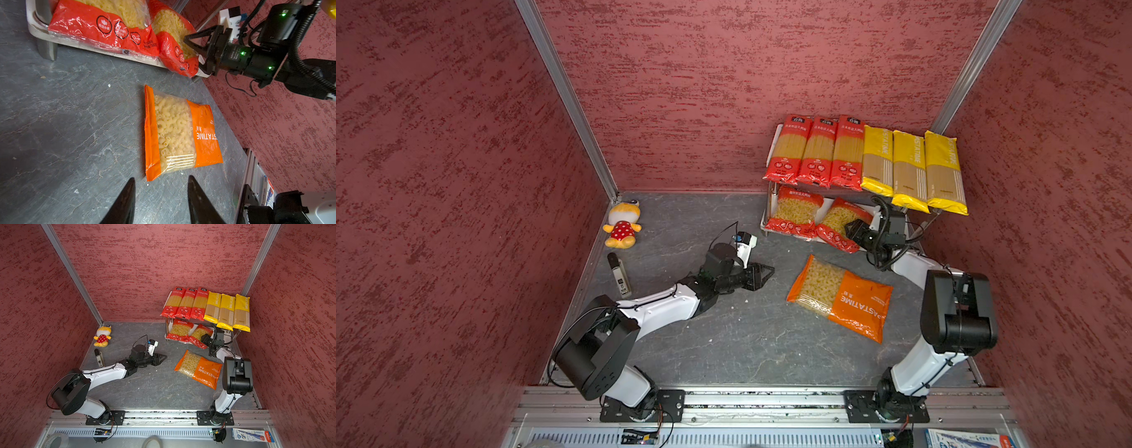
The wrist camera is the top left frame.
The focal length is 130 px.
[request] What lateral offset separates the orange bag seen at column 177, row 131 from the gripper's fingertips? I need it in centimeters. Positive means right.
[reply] +4.0
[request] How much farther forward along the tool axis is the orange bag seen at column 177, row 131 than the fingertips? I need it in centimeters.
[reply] 17.8
